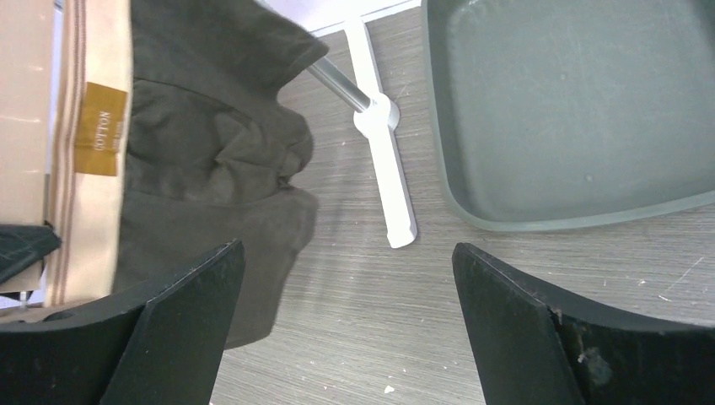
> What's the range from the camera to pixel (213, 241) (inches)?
11.8
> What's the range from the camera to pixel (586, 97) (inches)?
14.5
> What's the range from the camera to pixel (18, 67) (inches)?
7.5
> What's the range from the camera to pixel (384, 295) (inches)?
16.7
